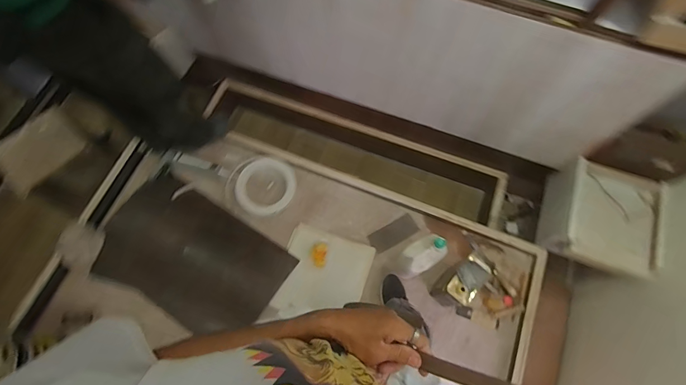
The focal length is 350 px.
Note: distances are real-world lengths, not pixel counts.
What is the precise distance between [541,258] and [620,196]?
38.1 cm

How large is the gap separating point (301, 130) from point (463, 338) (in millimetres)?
1303

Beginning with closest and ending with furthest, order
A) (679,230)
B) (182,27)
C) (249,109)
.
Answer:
(679,230)
(182,27)
(249,109)

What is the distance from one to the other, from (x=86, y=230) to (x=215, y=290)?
0.62 m

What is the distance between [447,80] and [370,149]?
61.0 centimetres

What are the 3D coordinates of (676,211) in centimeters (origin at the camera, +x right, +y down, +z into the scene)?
(122.7, 6.9, 130.0)

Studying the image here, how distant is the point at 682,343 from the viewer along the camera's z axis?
46.23 inches

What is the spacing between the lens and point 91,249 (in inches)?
57.73

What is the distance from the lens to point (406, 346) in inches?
17.73

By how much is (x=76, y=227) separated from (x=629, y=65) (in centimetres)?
207.6

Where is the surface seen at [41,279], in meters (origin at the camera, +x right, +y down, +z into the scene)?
(-1.182, 0.340, 1.384)

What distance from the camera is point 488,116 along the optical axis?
1.44 metres

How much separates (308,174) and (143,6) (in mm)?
1064

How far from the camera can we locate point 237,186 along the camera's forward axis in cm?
155.7

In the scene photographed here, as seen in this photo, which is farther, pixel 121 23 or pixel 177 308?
pixel 177 308

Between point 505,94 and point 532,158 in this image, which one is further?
point 532,158

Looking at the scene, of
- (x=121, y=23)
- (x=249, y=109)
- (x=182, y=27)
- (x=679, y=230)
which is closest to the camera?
(x=121, y=23)

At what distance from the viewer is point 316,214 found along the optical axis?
4.944 ft

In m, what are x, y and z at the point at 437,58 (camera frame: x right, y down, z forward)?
(0.353, -0.504, 1.327)

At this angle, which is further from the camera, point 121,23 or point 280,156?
point 280,156

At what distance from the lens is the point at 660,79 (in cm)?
105.2

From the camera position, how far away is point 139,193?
1.54 meters

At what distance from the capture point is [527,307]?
4.611ft
